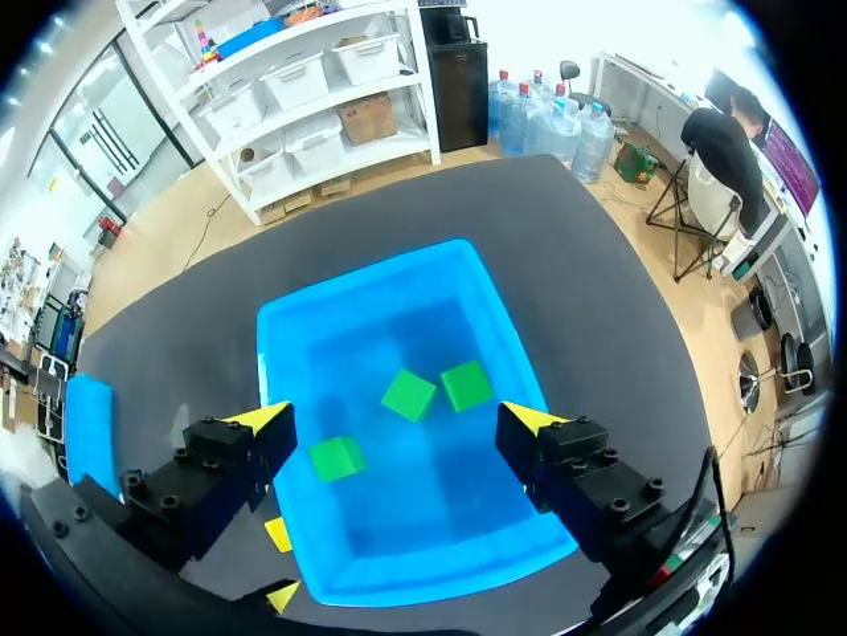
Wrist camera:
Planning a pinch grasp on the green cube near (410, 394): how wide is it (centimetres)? Approximately 3 cm
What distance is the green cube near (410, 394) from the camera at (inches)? Approximately 7 in
